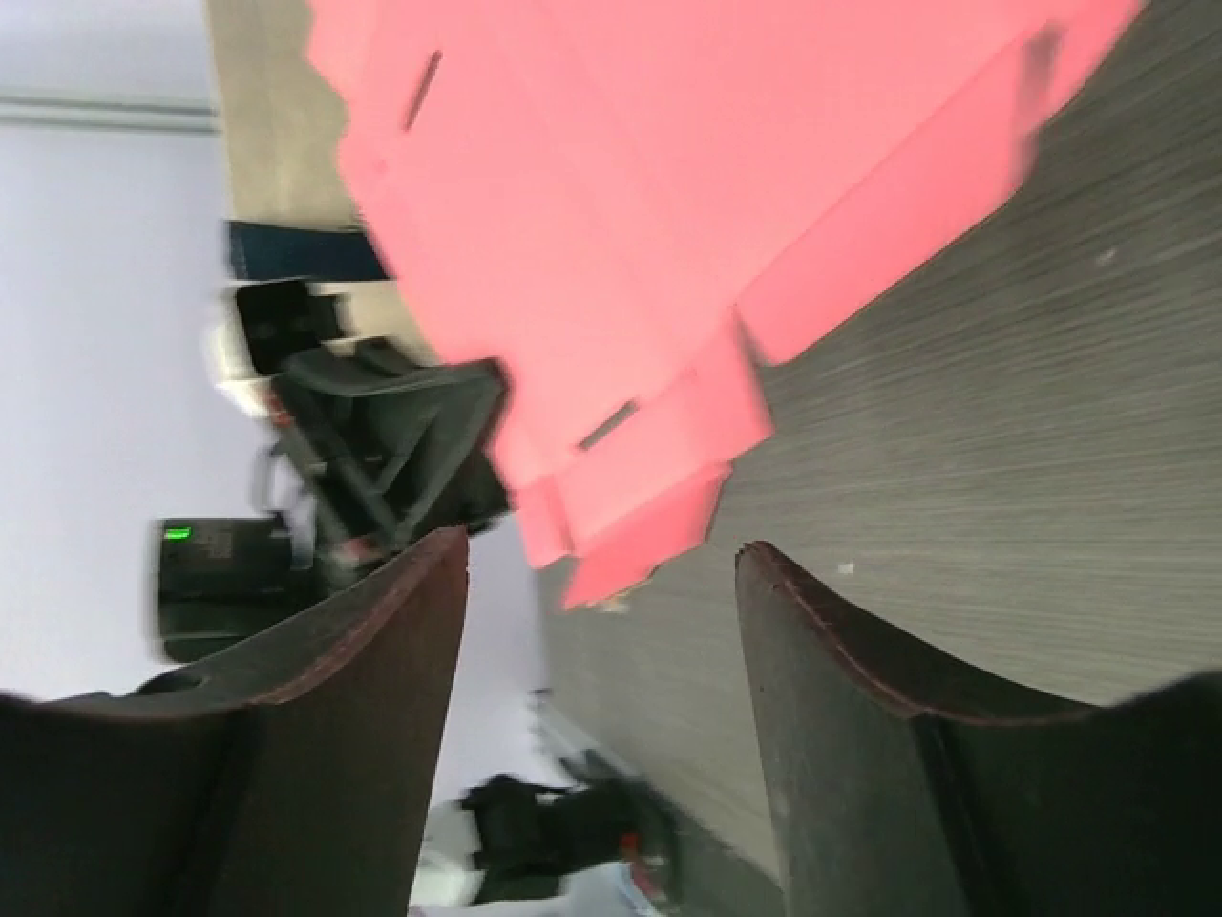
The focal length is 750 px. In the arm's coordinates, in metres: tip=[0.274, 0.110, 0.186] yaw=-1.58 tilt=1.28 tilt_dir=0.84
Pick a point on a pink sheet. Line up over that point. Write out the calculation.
Pink sheet: at (617, 199)
Going straight down, the gripper lands at: (1161, 483)
Error right in the image ≈ -0.048 m
Error up in the image ≈ 0.075 m
Image right, in the arm's axes = (cos(yaw), sin(yaw)) = (cos(-1.58), sin(-1.58)) = (-0.009, -1.000)
Image up, in the arm's axes = (-sin(yaw), cos(yaw)) = (1.000, -0.009)
Move = error right × image right + error up × image up = -0.048 × (-0.009, -1.000) + 0.075 × (1.000, -0.009) = (0.075, 0.047) m
Target = tip + move = (0.274, 0.110) + (0.075, 0.047) = (0.349, 0.157) m
Length of the move = √(0.075² + 0.047²) = 0.089 m
Lined up before moving (within 0.02 m)? 0.089 ≥ 0.02, so no
